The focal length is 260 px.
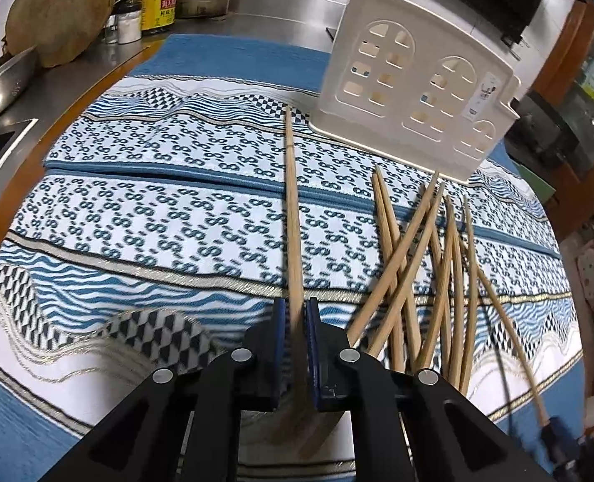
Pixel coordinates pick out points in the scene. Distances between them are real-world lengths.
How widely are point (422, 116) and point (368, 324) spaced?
6.94 inches

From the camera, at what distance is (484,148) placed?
0.651ft

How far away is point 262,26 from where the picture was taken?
539 millimetres

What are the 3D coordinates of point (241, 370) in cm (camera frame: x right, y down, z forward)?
(-1.8, 4.2, 7.4)

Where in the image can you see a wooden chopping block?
[60, 17]

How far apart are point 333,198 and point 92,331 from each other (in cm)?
17.6

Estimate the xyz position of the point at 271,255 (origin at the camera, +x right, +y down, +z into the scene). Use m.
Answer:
(-0.014, 0.009, 0.146)

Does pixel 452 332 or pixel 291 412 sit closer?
pixel 291 412

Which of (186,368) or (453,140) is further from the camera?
(453,140)

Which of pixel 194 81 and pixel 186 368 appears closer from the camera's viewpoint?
pixel 186 368

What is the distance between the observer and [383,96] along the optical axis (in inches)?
7.03

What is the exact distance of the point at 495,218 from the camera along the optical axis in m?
0.22

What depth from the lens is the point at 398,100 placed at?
0.582 feet

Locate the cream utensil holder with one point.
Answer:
[413, 101]

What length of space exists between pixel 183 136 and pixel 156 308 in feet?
0.44

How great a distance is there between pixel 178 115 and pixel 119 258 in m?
0.14

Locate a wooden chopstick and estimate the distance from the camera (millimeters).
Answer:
[292, 204], 163 millimeters

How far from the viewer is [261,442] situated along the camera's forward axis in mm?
93

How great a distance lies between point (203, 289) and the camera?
0.417ft

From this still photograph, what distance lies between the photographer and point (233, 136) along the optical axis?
0.623ft
